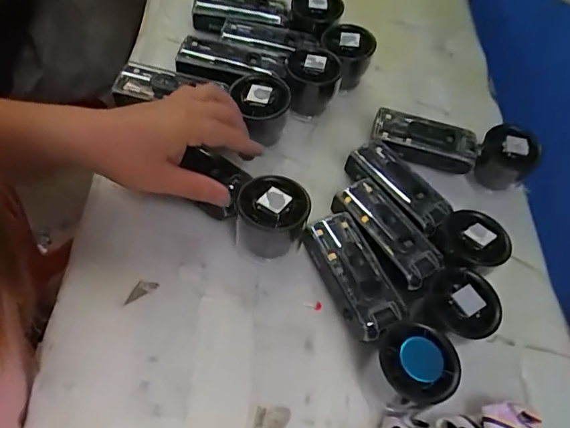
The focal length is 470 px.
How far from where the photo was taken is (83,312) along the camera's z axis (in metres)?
0.355

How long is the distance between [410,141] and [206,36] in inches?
9.78

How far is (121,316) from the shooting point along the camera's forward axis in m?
0.362

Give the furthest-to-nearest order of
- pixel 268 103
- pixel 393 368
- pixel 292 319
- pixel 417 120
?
pixel 417 120, pixel 268 103, pixel 292 319, pixel 393 368

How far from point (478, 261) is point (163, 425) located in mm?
277

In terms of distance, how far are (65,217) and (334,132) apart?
280 mm

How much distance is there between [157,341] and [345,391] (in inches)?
5.88

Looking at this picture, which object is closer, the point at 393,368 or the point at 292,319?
the point at 393,368

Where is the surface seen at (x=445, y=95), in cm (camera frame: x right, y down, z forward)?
(21.7, -16.1, 64.0)

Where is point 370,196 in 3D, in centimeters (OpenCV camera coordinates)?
(8.1, -1.7, 44.5)

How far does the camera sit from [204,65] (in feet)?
1.589

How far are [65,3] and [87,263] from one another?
53.2 centimetres

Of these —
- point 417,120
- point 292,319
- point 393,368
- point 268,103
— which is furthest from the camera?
point 417,120

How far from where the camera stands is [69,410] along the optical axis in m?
0.324

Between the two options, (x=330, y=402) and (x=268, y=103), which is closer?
(x=330, y=402)

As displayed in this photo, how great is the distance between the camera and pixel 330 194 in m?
0.474

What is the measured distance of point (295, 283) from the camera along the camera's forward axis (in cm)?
40.3

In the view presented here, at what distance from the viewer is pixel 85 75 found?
76.1 cm

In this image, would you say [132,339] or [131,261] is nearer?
[132,339]

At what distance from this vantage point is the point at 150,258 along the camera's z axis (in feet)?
1.285

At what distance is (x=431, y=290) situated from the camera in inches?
15.10

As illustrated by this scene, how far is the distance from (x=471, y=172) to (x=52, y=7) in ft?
2.120

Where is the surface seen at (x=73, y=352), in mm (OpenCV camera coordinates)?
(-152, 100, 339)
